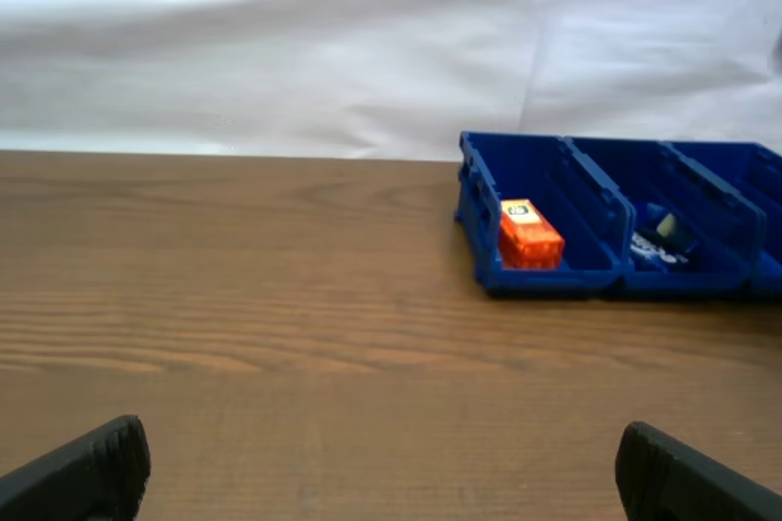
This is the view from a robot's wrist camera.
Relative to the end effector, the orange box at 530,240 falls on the right.
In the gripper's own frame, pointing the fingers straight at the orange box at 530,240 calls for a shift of 103 millimeters right and 72 millimeters down.
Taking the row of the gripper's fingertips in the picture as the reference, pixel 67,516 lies below it.
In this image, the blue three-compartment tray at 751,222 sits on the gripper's right.
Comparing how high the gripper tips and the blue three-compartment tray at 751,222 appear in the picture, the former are lower.
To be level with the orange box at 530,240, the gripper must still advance 281 millimeters.
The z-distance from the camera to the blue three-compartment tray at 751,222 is 357 millimeters.
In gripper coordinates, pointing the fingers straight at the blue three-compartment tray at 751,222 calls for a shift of 263 millimeters right and 53 millimeters down.
